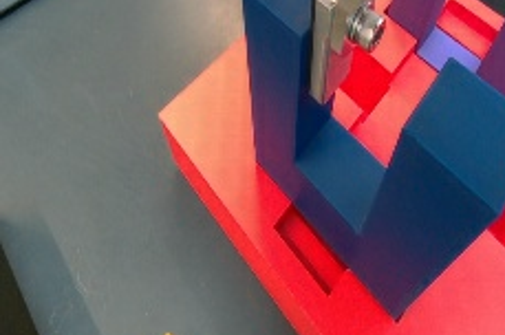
The red board appears at a camera distance of 6.8in.
The maximum extent of the blue block seen at [457, 161] is roughly 3.8in.
From the lens, the blue block seen at [457, 161] is about 4.1in away.
The red board seen at [490, 327] and the blue block seen at [457, 161] sit about 4.4in from each other.
